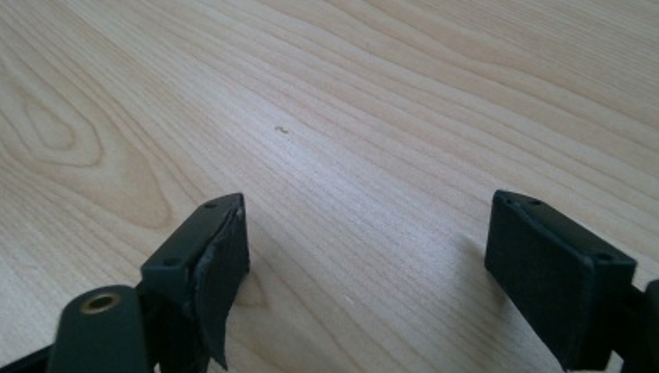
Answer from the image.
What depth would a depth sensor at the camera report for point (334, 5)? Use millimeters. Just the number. 166
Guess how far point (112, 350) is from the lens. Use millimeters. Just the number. 50
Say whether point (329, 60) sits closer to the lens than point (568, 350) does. No.
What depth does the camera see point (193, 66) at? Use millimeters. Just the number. 147
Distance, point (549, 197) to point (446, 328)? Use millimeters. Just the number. 55
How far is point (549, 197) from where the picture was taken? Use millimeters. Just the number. 115
